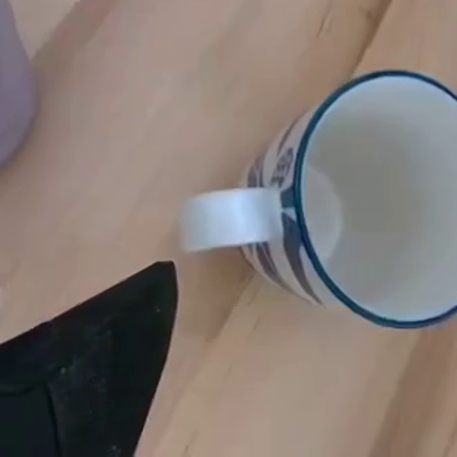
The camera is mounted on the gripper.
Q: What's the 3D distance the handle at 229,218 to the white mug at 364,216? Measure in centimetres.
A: 12.0 cm
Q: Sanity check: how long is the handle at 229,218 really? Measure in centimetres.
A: 3.1 cm
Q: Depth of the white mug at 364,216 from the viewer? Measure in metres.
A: 0.249 m
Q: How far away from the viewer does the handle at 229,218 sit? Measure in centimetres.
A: 14.4 cm
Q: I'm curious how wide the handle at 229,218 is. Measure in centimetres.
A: 1.7 cm
